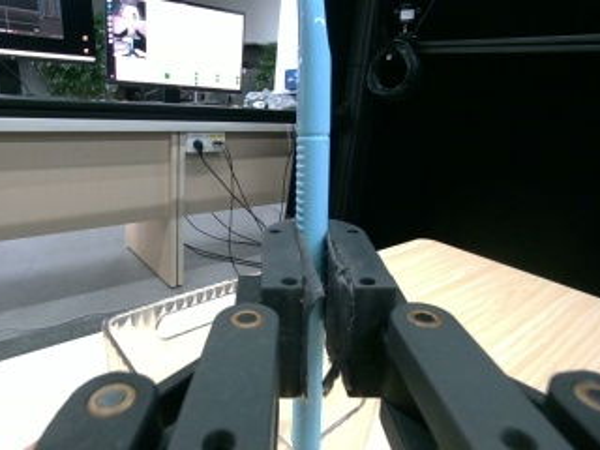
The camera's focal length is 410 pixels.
At which pixel can you see the toothbrush handle, and how far away, in inches?
column 314, row 132, 4 in

